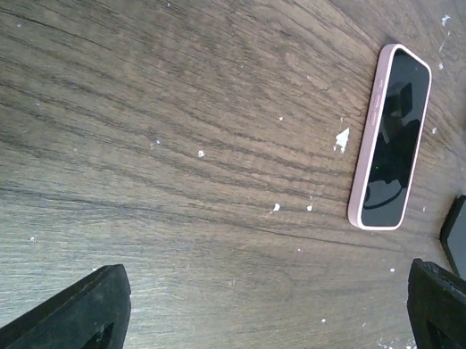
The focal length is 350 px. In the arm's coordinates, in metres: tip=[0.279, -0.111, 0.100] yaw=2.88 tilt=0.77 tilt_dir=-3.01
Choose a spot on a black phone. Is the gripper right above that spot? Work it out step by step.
Black phone: pixel (461, 234)
Where the gripper would land: (136, 207)
Gap right in the picture ≈ 0.411 m
Gap up in the picture ≈ -0.124 m
Picture right, in the arm's axes = (cos(yaw), sin(yaw)) = (cos(2.88), sin(2.88)) = (-0.966, 0.259)
Picture up, in the arm's axes = (-sin(yaw), cos(yaw)) = (-0.259, -0.966)
Move = gap right × picture right + gap up × picture up = 0.411 × (-0.966, 0.259) + (-0.124) × (-0.259, -0.966) = (-0.365, 0.226) m
Target = tip + move = (0.279, -0.111) + (-0.365, 0.226) = (-0.086, 0.115) m
Length of the move = √((-0.365)² + 0.226²) = 0.429 m
Lined up (within 0.02 m)? 0.429 ≥ 0.02, so no
